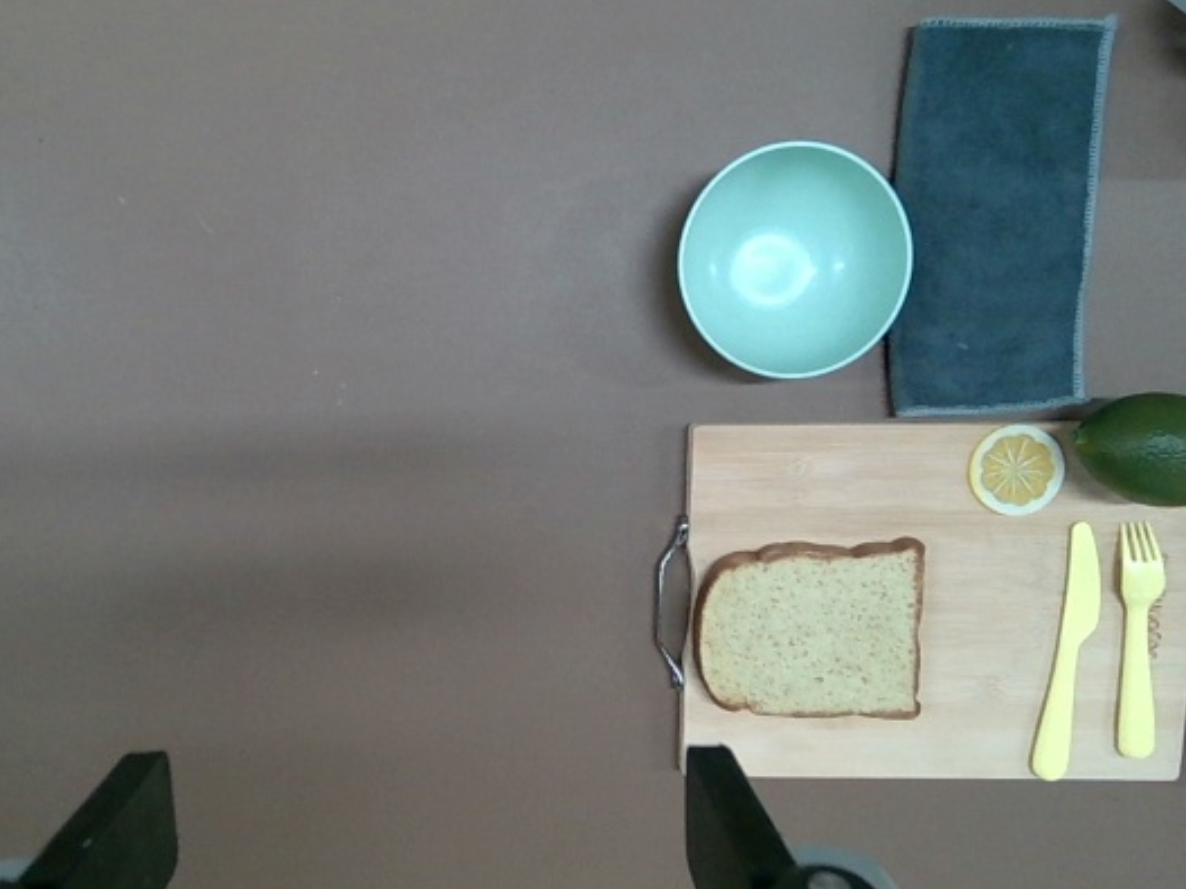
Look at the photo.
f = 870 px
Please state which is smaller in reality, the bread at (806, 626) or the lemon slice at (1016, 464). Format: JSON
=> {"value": "lemon slice"}
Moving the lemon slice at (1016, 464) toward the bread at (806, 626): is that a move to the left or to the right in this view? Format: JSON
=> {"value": "left"}
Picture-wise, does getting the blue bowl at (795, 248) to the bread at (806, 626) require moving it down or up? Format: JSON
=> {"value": "down"}
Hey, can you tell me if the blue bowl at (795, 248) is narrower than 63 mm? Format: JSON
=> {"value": false}
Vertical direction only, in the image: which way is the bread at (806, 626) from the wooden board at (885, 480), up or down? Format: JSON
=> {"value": "down"}
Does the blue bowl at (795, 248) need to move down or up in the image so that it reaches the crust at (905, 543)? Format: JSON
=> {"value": "down"}
